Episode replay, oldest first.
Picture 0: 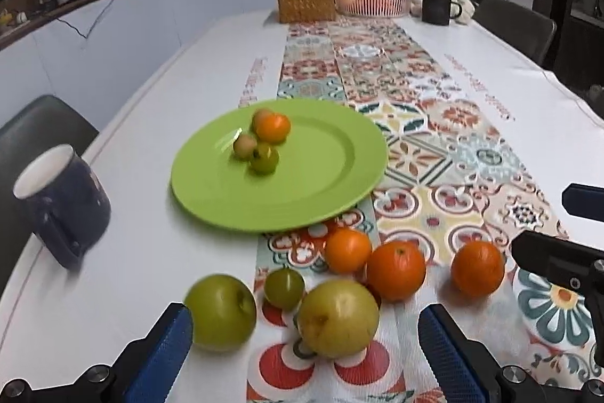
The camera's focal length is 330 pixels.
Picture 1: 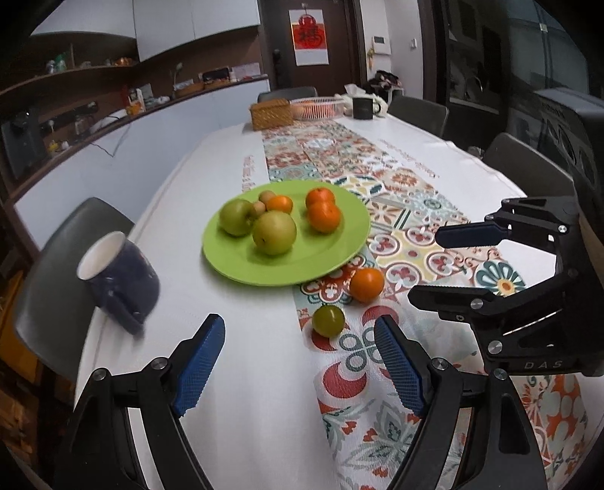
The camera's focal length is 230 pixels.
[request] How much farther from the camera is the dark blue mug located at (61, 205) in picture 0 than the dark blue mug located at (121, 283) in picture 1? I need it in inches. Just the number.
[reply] 1.8
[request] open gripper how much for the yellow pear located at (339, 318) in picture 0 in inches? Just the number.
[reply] 1.9
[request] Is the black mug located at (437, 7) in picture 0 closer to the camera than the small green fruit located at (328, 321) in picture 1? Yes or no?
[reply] no
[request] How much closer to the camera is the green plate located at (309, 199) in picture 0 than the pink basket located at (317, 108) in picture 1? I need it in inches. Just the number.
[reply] 20.3
